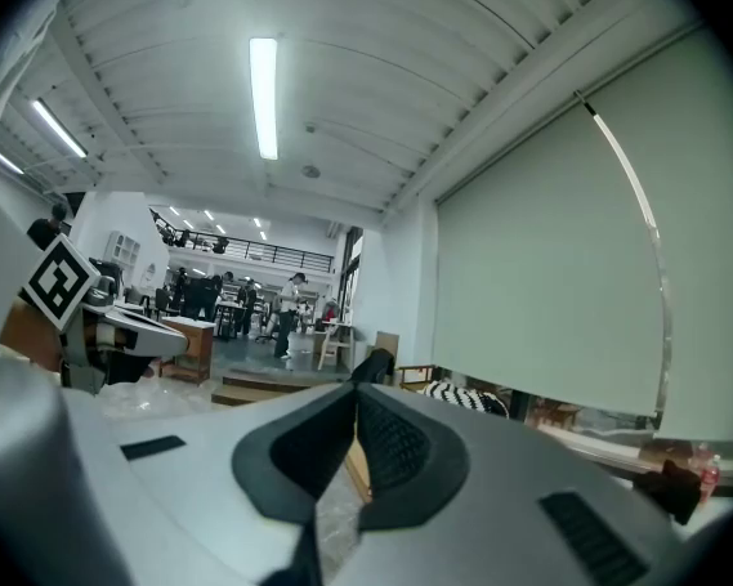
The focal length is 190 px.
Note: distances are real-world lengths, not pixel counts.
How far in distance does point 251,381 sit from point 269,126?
8.710ft

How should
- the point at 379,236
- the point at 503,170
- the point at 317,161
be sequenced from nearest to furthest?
1. the point at 503,170
2. the point at 317,161
3. the point at 379,236

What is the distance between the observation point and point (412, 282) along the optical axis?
202.5 cm

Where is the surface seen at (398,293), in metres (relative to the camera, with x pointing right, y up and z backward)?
(0.384, -0.001, -2.300)

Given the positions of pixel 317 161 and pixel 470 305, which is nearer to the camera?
pixel 470 305

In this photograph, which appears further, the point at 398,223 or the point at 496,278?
the point at 398,223

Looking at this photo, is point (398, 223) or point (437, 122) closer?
point (437, 122)

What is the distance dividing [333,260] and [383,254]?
2.139 m

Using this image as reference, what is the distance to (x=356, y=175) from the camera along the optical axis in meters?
2.261

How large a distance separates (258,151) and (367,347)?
3.001m

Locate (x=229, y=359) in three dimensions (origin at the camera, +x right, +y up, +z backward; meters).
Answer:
(-2.040, -1.019, -2.485)

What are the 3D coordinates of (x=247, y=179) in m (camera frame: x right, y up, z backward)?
(-1.709, 1.640, -2.306)

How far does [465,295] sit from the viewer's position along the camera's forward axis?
156.9 cm

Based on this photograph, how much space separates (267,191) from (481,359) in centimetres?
326.1

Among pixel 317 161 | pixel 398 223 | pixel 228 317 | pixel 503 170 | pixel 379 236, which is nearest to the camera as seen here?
pixel 503 170

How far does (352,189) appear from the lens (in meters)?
2.555

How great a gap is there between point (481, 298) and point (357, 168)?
1988 mm

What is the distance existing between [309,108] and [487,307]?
7.492 ft

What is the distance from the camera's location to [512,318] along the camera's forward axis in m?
1.127

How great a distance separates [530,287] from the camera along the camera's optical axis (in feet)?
3.382

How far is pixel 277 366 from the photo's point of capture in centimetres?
269.1

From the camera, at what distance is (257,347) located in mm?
3463

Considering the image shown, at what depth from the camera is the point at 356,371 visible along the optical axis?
1.879 meters
